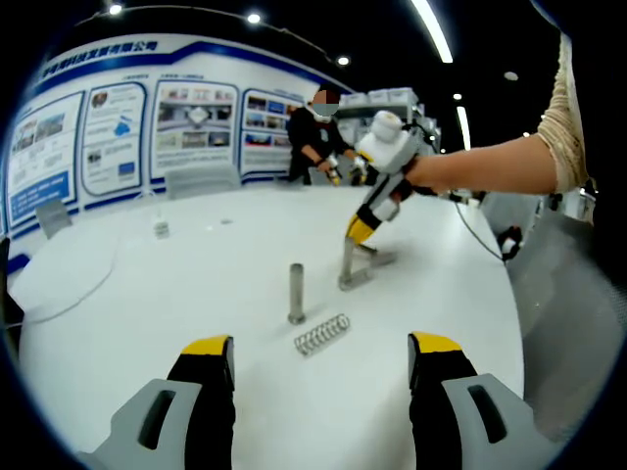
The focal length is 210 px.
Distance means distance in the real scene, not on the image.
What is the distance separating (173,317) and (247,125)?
2397 millimetres

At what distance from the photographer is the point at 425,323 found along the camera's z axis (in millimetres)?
183

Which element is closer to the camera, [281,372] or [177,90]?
[281,372]

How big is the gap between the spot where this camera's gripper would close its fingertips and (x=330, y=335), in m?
0.062

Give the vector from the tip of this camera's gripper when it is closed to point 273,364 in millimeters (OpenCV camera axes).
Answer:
(-37, 37, 22)

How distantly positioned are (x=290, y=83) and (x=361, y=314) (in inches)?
116.35

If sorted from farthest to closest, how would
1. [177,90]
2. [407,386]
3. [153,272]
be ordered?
[177,90] → [153,272] → [407,386]

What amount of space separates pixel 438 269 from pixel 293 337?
25.9cm

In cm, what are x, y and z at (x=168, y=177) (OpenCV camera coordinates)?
(-71.7, -30.2, 78.9)

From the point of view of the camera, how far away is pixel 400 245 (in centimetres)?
39.6

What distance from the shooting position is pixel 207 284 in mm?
230

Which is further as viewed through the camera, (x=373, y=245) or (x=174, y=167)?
(x=174, y=167)

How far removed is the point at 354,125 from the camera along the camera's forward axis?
2572 mm

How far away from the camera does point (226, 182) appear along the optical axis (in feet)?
3.438

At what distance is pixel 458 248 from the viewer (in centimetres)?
39.8

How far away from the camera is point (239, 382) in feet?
0.382

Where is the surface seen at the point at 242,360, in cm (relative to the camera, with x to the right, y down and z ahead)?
(-5.9, 9.5, 13.6)

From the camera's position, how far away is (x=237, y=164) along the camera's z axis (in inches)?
82.69

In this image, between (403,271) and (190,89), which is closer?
(403,271)

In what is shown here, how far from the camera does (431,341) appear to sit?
0.294 ft

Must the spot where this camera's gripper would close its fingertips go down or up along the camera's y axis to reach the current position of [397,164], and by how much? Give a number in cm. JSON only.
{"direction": "up", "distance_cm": 15.8}

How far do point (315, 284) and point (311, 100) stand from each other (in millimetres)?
3060

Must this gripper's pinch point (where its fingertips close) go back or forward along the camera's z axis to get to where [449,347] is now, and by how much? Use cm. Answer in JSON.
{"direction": "back", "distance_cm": 3.6}

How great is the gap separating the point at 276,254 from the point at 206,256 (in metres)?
0.117

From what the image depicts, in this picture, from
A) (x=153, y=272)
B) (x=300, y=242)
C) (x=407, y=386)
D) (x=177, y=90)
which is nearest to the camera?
(x=407, y=386)

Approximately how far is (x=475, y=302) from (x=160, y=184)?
7.353ft

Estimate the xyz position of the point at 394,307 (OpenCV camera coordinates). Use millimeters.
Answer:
(85, 75, 211)
